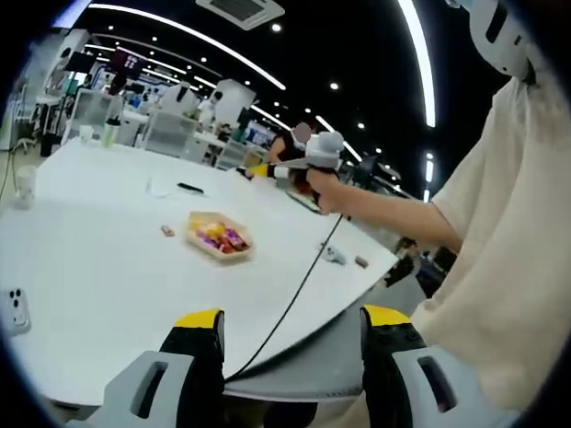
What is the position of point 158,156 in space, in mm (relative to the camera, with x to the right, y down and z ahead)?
(-733, -339, 919)

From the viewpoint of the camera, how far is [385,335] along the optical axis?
68mm

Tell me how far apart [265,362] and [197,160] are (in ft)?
10.254

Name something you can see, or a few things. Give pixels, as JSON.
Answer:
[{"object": "white counter", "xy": [93, 270]}]

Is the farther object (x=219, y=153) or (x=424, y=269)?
(x=219, y=153)

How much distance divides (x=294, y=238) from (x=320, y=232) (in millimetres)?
327

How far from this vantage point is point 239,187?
1146 millimetres

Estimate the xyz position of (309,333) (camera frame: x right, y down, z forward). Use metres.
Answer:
(0.050, 0.252, 0.355)

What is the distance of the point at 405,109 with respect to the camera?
260.2cm

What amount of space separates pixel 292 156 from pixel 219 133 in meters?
3.350

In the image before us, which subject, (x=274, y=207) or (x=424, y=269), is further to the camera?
(x=424, y=269)

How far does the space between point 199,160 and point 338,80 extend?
2934 mm

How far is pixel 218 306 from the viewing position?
1.038 ft

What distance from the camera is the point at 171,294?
28.2cm

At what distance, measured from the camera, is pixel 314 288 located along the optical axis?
1.752 ft

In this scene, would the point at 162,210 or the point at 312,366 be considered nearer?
the point at 312,366

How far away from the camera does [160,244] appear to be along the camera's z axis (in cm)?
37.5

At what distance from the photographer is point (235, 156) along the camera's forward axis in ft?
10.665
